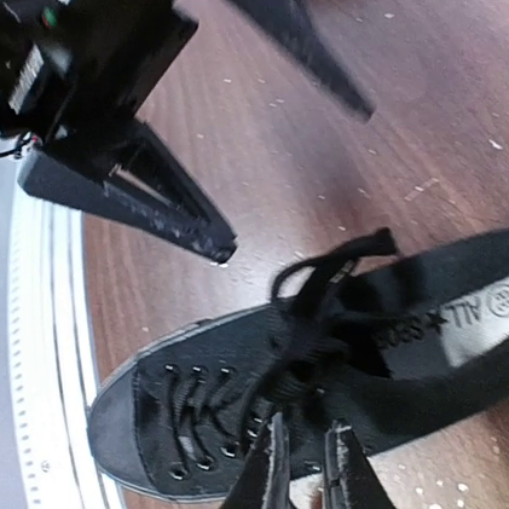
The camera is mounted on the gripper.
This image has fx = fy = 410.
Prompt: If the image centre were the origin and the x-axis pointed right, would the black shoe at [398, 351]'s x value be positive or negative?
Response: positive

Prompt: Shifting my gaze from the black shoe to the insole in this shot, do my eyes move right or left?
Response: right

